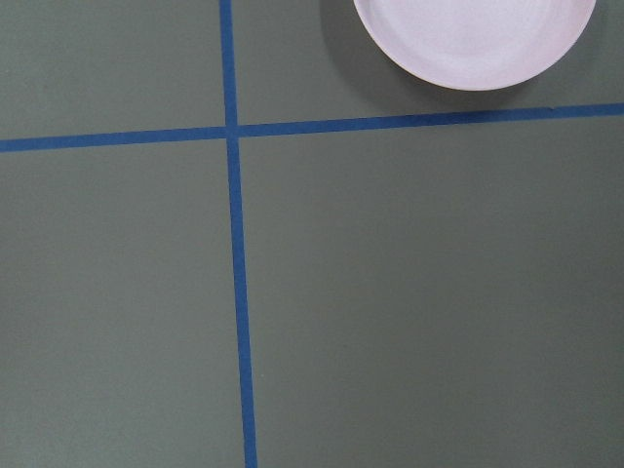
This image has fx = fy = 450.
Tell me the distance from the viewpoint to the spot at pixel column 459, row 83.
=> ~35.4 cm.
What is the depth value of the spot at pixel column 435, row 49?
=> ~37.4 cm.
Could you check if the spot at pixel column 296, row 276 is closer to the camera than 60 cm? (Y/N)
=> Y.
